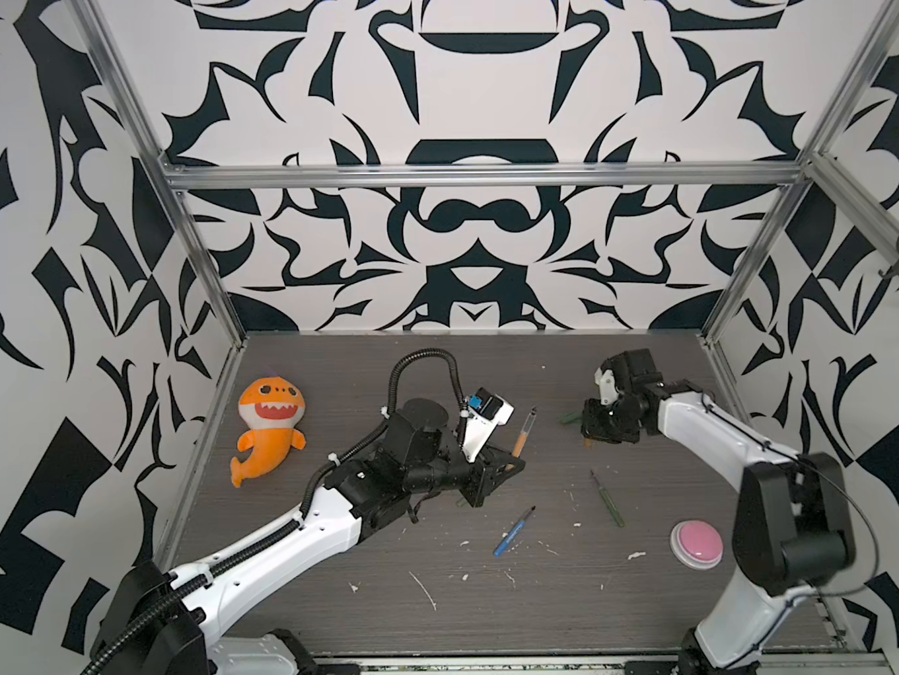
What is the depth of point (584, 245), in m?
1.116
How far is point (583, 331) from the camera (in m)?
1.272
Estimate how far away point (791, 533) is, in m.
0.489
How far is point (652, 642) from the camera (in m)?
0.803
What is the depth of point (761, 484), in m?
0.503
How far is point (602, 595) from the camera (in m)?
0.851
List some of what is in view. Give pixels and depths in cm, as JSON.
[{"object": "orange shark plush toy", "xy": [271, 409], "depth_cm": 98.9}, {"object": "blue pen", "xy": [508, 541], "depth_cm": 90.0}]
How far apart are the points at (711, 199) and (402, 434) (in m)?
0.860
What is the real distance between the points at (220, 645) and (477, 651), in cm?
41.9
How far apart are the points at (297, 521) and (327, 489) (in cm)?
6.0
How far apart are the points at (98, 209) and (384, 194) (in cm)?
49.3
